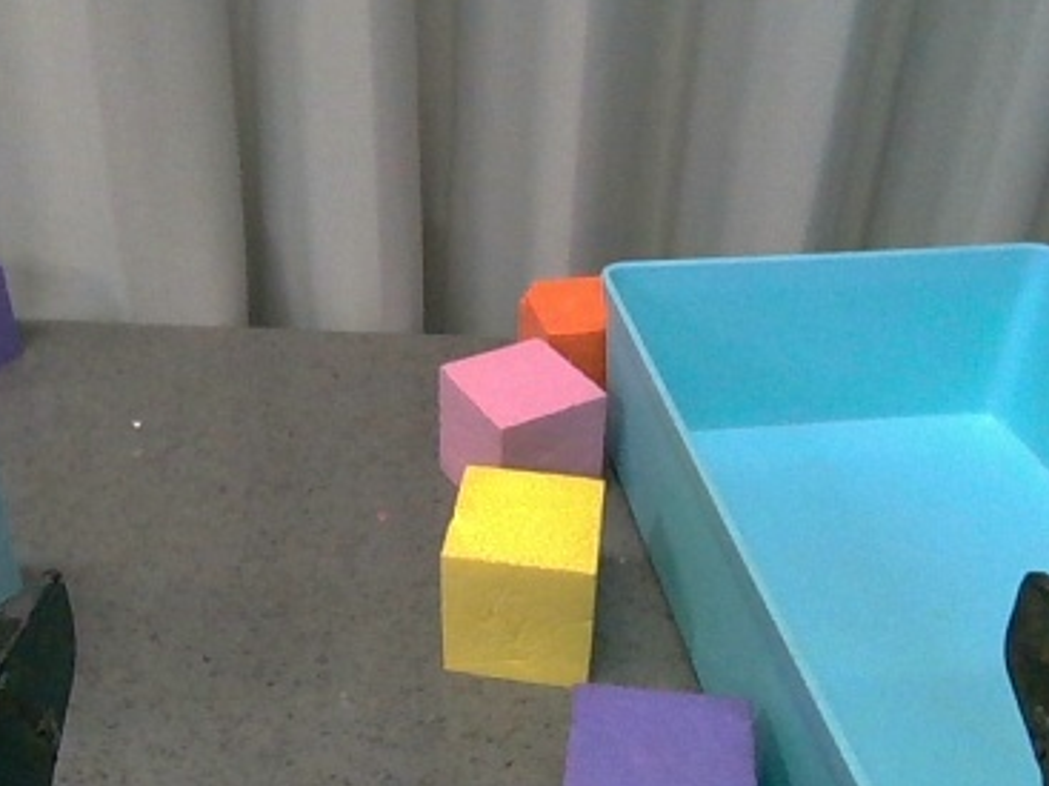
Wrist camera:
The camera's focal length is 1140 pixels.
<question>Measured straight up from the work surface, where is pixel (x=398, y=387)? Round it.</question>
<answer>It's 0 cm up.</answer>
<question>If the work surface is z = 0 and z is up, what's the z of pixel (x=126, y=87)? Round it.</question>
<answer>Its height is 15 cm.</answer>
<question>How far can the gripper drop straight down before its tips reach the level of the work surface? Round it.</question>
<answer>The drop is 28 cm.</answer>
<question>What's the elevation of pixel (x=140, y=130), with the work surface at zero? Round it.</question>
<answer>Its height is 13 cm.</answer>
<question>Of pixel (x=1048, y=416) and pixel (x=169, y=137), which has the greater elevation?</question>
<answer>It's pixel (x=169, y=137).</answer>
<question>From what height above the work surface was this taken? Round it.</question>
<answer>The camera is at 35 cm.</answer>
